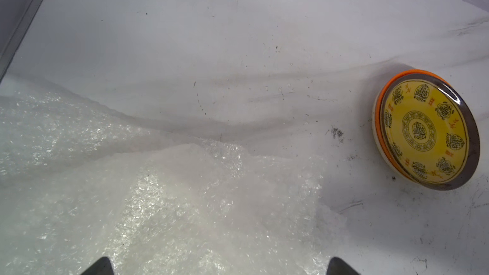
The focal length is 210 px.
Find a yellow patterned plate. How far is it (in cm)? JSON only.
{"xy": [424, 124], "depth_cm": 30.4}
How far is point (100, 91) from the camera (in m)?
0.249
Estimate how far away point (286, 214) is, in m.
0.258
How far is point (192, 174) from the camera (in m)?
0.248
